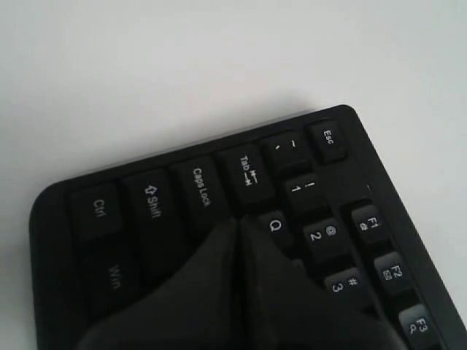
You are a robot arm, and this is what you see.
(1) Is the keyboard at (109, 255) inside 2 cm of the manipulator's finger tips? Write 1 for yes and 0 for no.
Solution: 0
